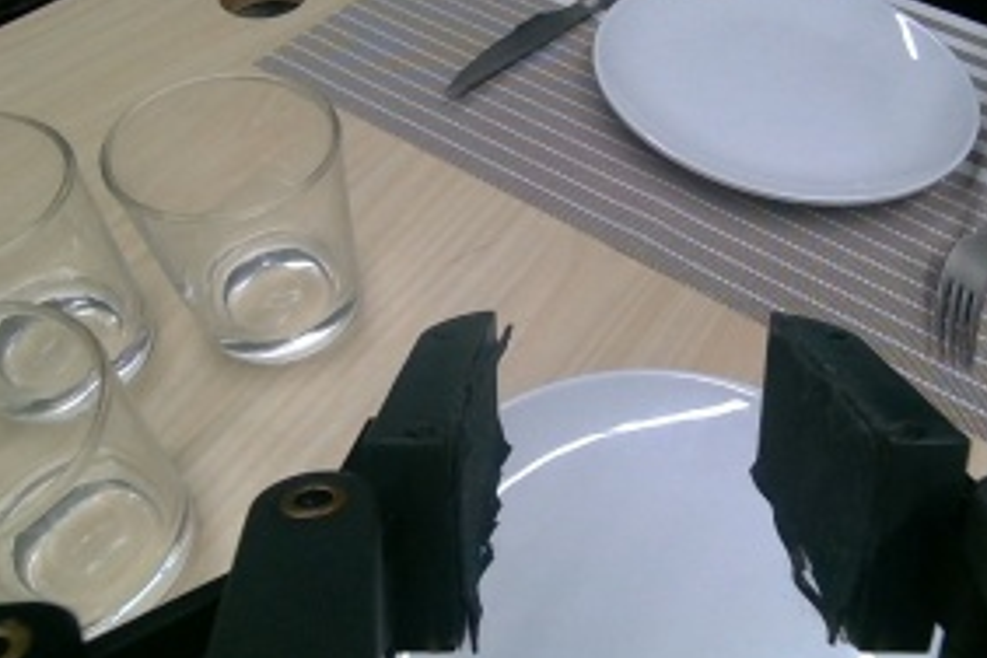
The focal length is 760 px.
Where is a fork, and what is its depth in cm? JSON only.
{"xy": [971, 267], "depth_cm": 34.6}
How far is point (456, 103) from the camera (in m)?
0.393
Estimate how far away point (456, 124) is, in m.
0.383
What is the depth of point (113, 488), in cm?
19.5
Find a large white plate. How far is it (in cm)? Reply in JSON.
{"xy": [778, 82], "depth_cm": 41.2}
